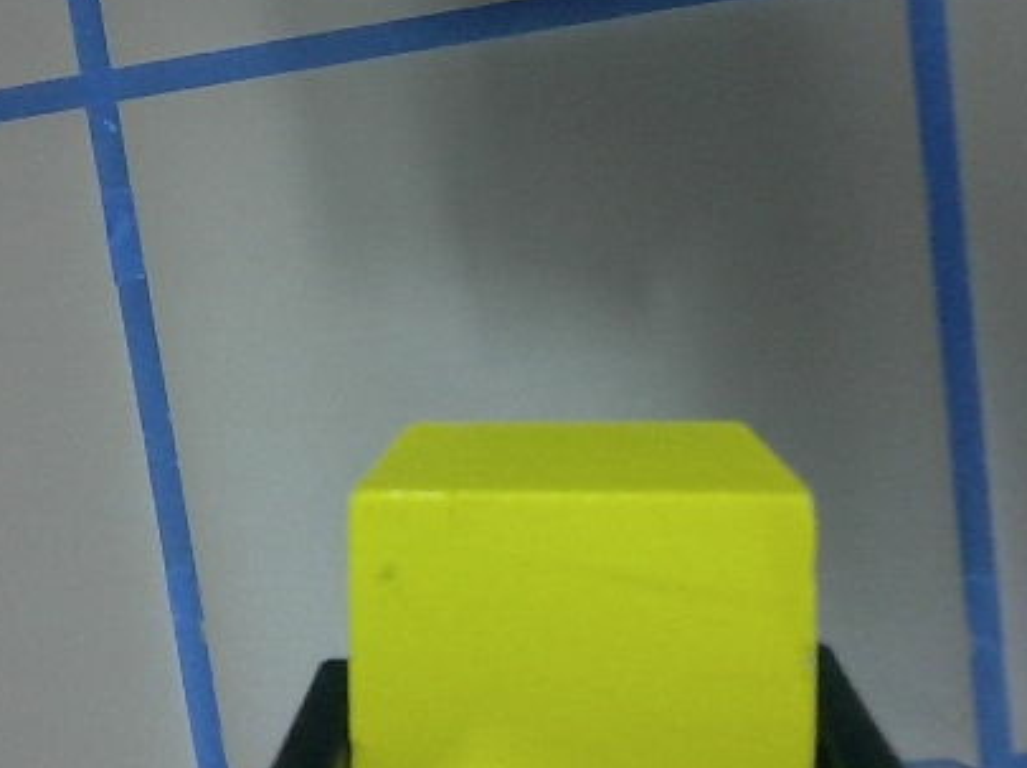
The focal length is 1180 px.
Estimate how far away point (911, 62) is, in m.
0.329
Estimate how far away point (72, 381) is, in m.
0.363
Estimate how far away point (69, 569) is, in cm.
36.9
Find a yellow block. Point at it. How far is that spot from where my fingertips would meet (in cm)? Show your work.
Where the fingertips would meet: at (567, 712), depth: about 16.0 cm
Yellow block: at (584, 629), depth: about 13.4 cm
Forward = object depth - fingertip depth = 13.4 - 16.0 = -2.6 cm
Right of the fingertips: about 0.0 cm
Down from the fingertips: about -1.9 cm
Straight-line distance = sqrt(forward^2 + right^2 + down^2) = sqrt((-2.6)^2 + 0.0^2 + (-1.9)^2) = 3.2 cm
